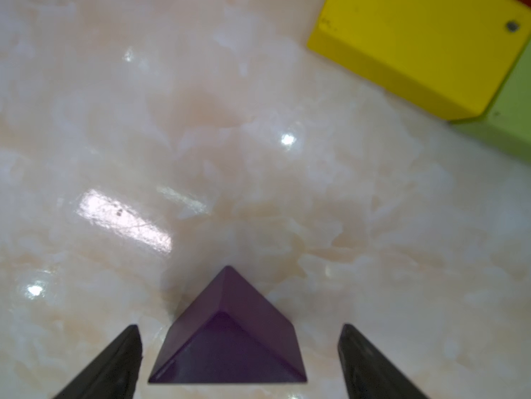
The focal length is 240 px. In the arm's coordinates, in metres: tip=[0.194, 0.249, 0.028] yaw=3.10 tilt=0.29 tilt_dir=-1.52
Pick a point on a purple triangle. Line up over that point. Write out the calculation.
Purple triangle: pixel (226, 334)
Where the gripper would land: (241, 341)
Gap right in the picture ≈ -0.004 m
Gap up in the picture ≈ 0.012 m
Picture right, in the arm's axes = (cos(yaw), sin(yaw)) = (cos(3.10), sin(3.10)) = (-0.999, 0.042)
Picture up, in the arm's axes = (-sin(yaw), cos(yaw)) = (-0.042, -0.999)
Move = gap right × picture right + gap up × picture up = -0.004 × (-0.999, 0.042) + 0.012 × (-0.042, -0.999) = (0.003, -0.012) m
New position = tip + move = (0.194, 0.249) + (0.003, -0.012) = (0.197, 0.237) m
Length of the move = √(0.003² + (-0.012)²) = 0.012 m
Lined up to begin with (within 0.02 m)? 0.012 < 0.02, so yes
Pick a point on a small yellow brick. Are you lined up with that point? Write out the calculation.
Small yellow brick: pixel (424, 52)
Where the gripper would land: (241, 341)
Gap right in the picture ≈ 0.057 m
Gap up in the picture ≈ 0.098 m
Picture right, in the arm's axes = (cos(yaw), sin(yaw)) = (cos(3.10), sin(3.10)) = (-0.999, 0.042)
Picture up, in the arm's axes = (-sin(yaw), cos(yaw)) = (-0.042, -0.999)
Move = gap right × picture right + gap up × picture up = 0.057 × (-0.999, 0.042) + 0.098 × (-0.042, -0.999) = (-0.061, -0.096) m
New position = tip + move = (0.194, 0.249) + (-0.061, -0.096) = (0.133, 0.153) m
Length of the move = √((-0.061)² + (-0.096)²) = 0.114 m
Lined up (within 0.02 m)? 0.114 ≥ 0.02, so no
